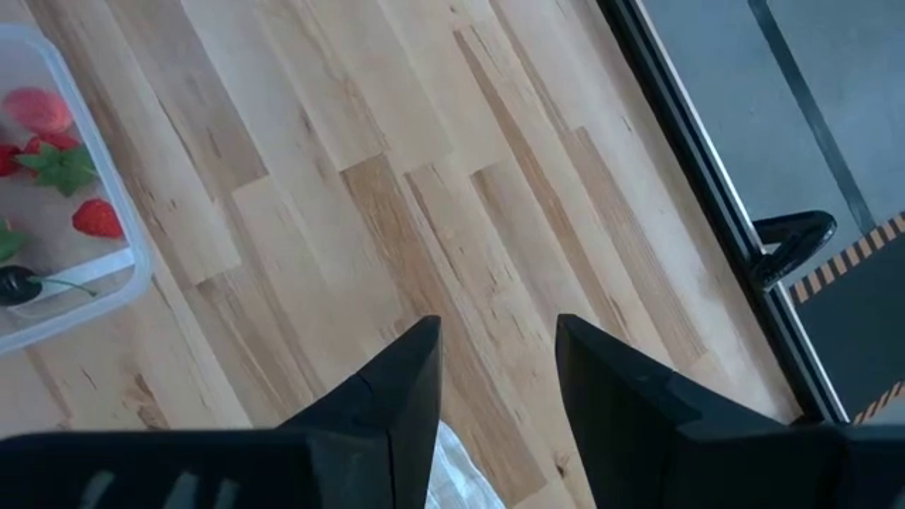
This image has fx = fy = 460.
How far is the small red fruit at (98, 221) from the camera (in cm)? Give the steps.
Actual span ≈ 2.3 cm
Edges: (96, 235), (102, 200)
Span in the image = √((102 − 96)² + (235 − 200)²) = 36 px
Distance from the camera = focal length × actual span ÷ span in the image = 460 × 2.3 ÷ 36 = 29.4 cm
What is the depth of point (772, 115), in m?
1.518
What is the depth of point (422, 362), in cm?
7.9
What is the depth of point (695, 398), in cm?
6.7
